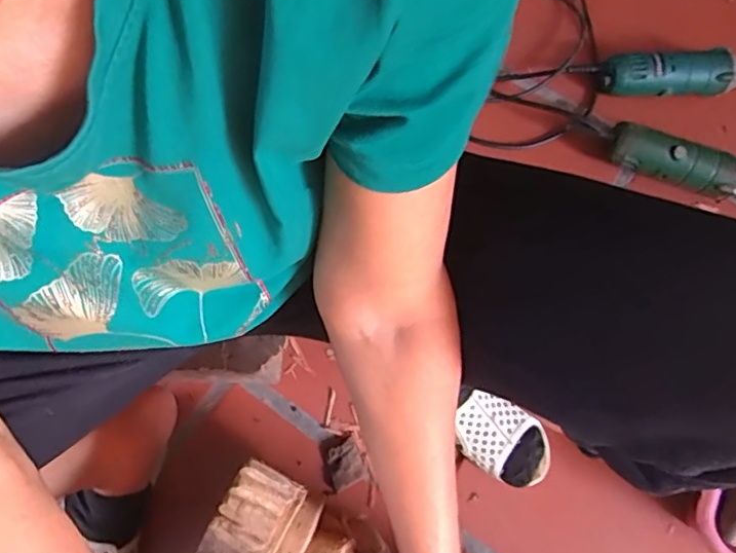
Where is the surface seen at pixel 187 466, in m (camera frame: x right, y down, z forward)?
(-0.193, 0.200, 0.617)

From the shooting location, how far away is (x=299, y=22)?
17.8 centimetres

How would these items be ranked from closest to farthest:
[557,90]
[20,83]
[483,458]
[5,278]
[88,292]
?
[20,83] → [5,278] → [88,292] → [483,458] → [557,90]

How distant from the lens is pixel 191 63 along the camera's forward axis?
0.204 meters

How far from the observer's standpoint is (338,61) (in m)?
0.190

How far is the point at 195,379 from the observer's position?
626 millimetres

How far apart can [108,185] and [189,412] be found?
0.430m

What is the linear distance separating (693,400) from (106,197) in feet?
0.960

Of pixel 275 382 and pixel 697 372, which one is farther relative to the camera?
pixel 275 382

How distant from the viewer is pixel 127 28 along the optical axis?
192mm

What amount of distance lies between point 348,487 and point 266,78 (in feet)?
1.683

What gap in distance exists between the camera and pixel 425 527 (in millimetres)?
387

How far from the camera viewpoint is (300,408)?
0.644 metres

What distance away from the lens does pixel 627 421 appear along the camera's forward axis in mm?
308

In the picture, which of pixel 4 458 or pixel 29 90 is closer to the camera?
pixel 29 90

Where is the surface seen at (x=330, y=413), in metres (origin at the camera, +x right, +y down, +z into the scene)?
(-0.044, 0.147, 0.639)

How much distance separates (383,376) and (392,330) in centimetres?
3.0

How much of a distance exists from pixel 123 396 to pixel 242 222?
23.2 cm

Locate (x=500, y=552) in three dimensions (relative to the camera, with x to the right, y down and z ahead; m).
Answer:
(0.128, 0.274, 0.605)

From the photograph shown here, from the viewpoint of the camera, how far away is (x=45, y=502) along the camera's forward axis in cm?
32.8

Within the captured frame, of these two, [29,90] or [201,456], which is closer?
[29,90]

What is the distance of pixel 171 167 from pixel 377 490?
0.472 meters

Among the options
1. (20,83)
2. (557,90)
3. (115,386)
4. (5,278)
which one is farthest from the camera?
(557,90)
